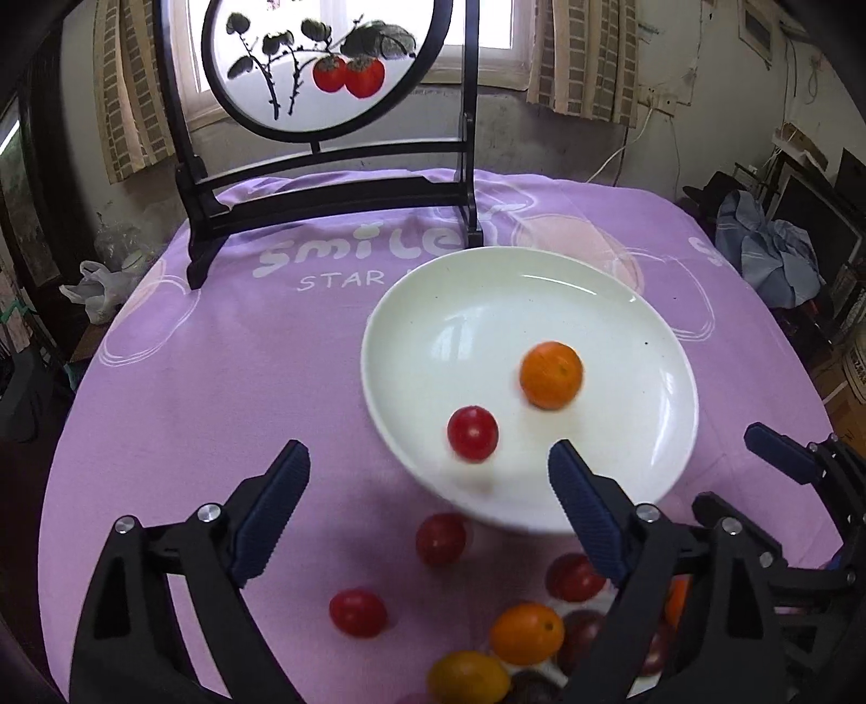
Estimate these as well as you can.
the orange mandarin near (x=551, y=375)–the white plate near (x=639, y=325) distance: 133mm
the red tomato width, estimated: 32mm
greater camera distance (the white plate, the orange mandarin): the white plate
